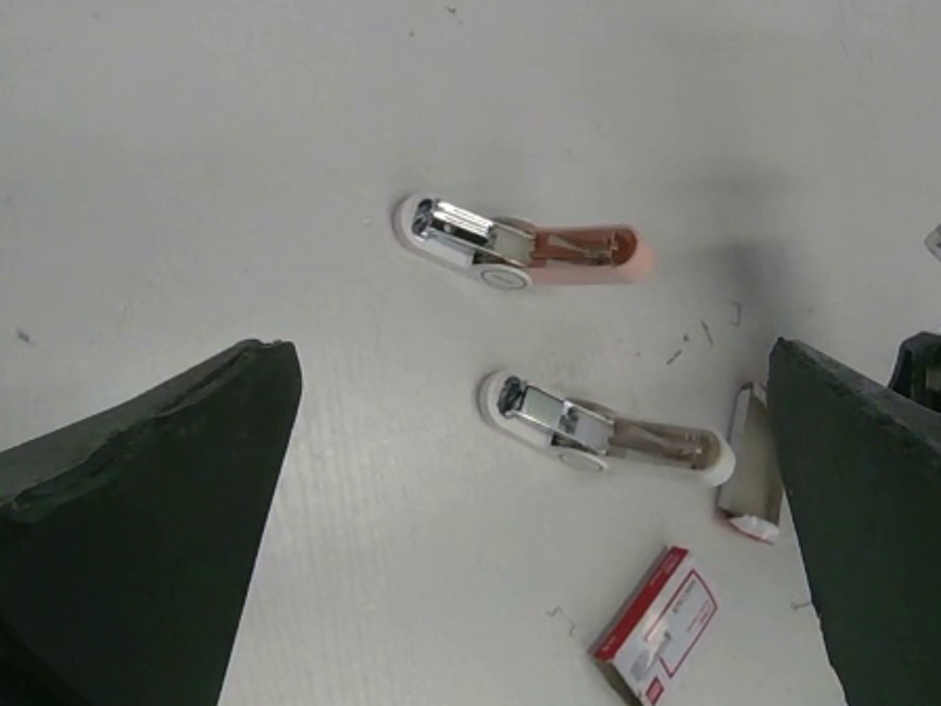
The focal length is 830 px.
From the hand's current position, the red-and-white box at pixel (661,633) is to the right.
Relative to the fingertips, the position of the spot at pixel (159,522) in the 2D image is lower.
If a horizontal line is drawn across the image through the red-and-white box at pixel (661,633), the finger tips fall above it.
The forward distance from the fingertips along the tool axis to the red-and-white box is 0.025 metres.
